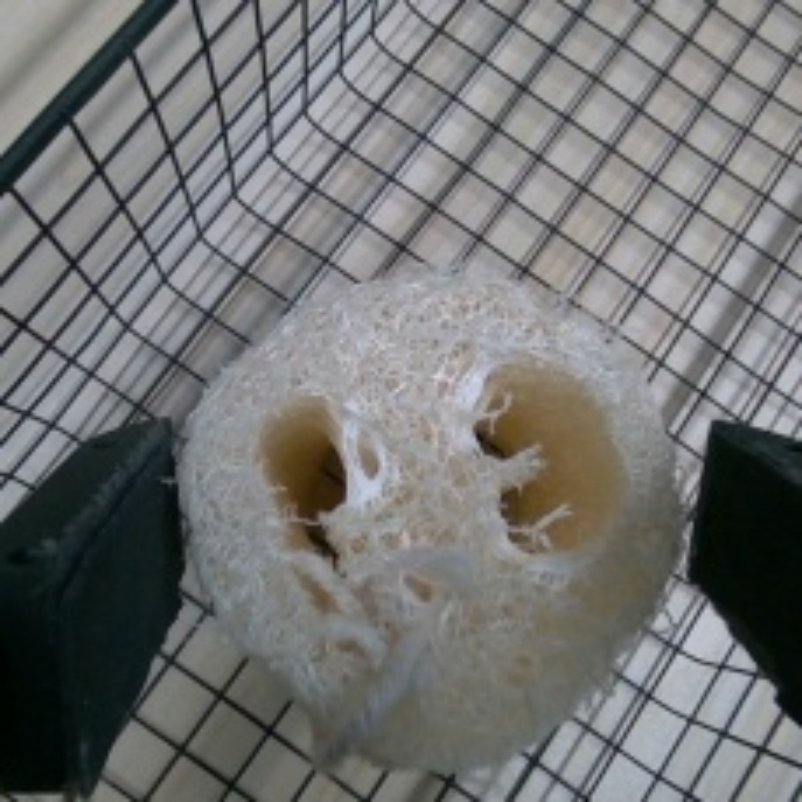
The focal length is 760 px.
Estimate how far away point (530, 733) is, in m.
0.08
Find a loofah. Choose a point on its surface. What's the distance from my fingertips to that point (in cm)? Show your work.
Where the fingertips would meet: at (436, 471), depth ≈ 11.4 cm
Loofah: at (429, 499), depth ≈ 9.1 cm
Forward = object depth − fingertip depth = 9.1 − 11.4 = -2.3 cm
Right of the fingertips ≈ -0.3 cm
Down from the fingertips ≈ 0.2 cm
Distance = √(forward² + right² + down²) = √((-2.3)² + (-0.3)² + 0.2²) = 2.3 cm
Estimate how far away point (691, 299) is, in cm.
18.6
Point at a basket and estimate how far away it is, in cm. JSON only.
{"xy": [796, 180], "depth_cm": 19.4}
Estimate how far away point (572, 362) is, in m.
0.10
